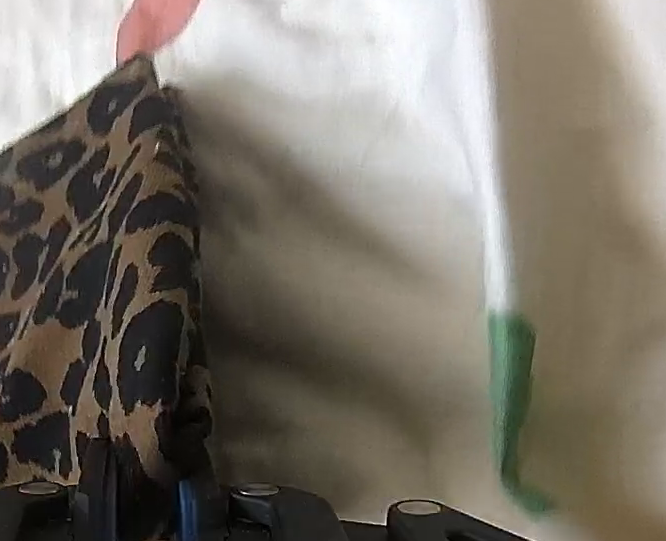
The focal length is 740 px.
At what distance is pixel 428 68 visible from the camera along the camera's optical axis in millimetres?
207

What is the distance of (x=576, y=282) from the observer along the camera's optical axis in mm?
166

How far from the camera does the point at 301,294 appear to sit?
0.212 metres

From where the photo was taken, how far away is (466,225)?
7.46 inches

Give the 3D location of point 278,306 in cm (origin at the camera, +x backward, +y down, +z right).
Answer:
(-21.5, 1.0, -1.6)

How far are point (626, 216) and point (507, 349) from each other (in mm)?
53

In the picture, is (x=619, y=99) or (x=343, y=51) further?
(x=343, y=51)

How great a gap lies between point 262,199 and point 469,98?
87 mm

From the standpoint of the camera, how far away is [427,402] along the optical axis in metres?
0.179

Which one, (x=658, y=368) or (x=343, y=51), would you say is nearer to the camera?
(x=658, y=368)

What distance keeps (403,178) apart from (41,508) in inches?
5.64

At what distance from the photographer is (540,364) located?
0.162 m

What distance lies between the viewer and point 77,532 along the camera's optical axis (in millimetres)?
87

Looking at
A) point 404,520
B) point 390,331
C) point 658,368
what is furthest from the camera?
point 390,331

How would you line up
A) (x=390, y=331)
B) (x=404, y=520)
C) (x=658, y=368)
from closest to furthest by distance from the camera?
(x=404, y=520), (x=658, y=368), (x=390, y=331)

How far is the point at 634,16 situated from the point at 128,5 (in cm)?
22.1

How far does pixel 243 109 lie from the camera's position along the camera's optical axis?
24.8 centimetres

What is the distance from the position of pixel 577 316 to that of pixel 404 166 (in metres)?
0.068

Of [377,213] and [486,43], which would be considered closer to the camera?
[486,43]

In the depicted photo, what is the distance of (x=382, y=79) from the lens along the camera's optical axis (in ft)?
0.716

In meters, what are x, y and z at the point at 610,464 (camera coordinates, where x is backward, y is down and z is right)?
(-0.150, 0.041, 0.063)

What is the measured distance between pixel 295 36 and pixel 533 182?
11.4 centimetres

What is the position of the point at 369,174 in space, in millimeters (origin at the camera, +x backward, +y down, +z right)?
(-212, -27, 11)
